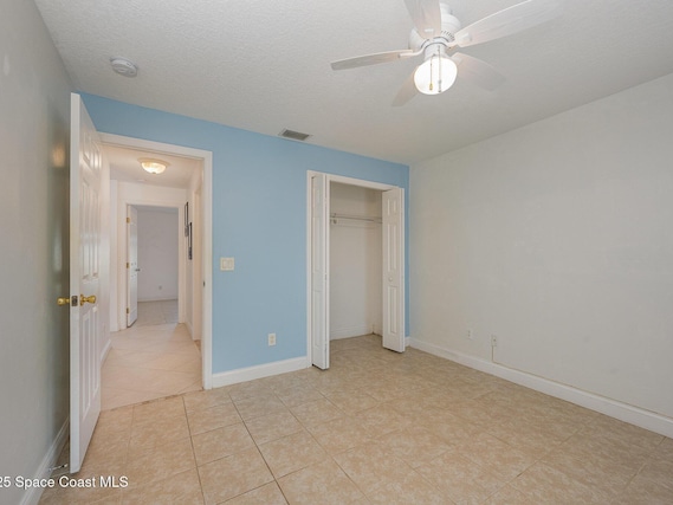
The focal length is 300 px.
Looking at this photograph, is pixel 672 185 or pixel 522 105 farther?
pixel 522 105

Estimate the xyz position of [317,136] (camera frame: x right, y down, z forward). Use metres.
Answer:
(-0.19, -1.24, 3.17)

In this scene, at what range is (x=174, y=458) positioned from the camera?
6.10 feet

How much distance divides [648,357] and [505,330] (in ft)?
3.43

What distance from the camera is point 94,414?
2.10 meters

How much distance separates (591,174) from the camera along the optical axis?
7.85 feet

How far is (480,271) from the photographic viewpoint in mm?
3242

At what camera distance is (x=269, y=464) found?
5.87ft

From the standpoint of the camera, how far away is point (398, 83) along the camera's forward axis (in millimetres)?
2157

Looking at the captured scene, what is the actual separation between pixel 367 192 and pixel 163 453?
12.7ft

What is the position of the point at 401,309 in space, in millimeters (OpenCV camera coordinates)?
(859, 742, 3841)

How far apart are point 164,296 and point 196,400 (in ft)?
22.7

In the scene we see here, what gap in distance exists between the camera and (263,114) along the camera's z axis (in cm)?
268

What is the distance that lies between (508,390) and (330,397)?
1.65 metres

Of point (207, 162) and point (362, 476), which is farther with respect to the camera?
point (207, 162)

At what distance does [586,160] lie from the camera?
2.42 metres

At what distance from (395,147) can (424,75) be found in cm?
212

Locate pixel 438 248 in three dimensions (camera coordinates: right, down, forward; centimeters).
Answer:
(131, -4, 374)

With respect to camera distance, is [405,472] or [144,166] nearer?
[405,472]

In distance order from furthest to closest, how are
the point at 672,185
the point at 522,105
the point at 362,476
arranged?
1. the point at 522,105
2. the point at 672,185
3. the point at 362,476

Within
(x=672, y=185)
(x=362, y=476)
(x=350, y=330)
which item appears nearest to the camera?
(x=362, y=476)

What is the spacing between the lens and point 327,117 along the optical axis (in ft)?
8.96

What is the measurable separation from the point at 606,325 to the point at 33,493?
377cm
